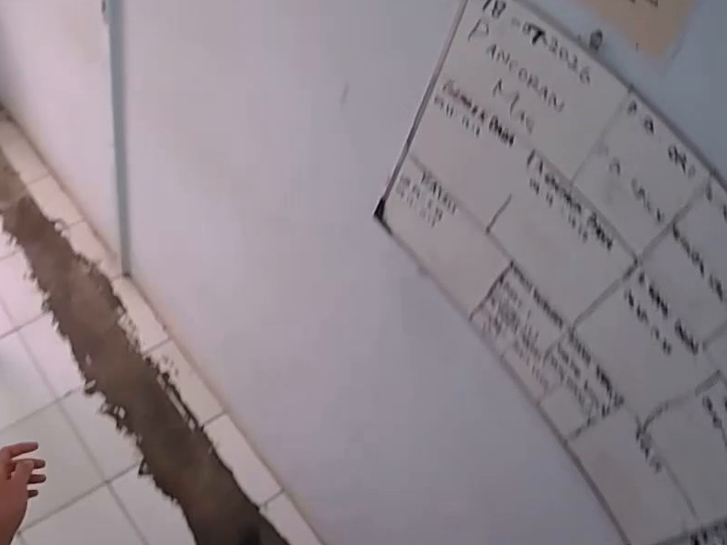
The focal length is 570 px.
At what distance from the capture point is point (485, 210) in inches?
26.02

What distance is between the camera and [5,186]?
73.66 inches

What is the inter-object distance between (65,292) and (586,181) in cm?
167.8

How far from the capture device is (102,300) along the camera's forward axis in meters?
1.707

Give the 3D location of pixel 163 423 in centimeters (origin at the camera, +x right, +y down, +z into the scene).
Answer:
(-58.9, 45.3, 157.0)

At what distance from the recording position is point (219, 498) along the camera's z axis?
4.853ft

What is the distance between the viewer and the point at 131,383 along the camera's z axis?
62.50 inches

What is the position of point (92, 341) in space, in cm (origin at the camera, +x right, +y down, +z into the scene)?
(-85.1, 21.3, 162.2)

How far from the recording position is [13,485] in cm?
54.4

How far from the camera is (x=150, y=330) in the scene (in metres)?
1.724

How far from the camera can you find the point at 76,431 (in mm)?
1437

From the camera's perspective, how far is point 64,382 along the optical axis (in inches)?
59.62

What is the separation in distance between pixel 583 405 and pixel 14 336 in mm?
1625

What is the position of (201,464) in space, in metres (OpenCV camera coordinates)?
(-0.456, 0.558, 1.520)
